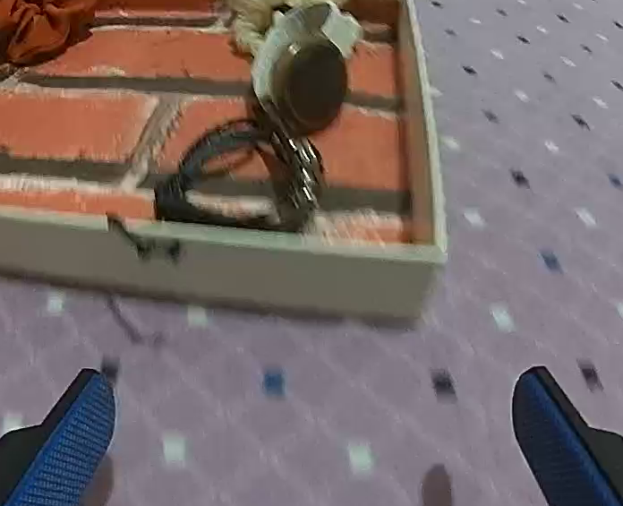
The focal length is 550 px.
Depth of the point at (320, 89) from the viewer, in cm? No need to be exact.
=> 25 centimetres
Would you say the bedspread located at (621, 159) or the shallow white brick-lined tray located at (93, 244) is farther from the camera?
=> the bedspread
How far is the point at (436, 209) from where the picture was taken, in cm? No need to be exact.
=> 18 centimetres
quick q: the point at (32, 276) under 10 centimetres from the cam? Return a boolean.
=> false
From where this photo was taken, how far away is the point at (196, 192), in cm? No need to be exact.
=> 22 centimetres
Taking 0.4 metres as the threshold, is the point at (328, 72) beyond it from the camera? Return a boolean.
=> false
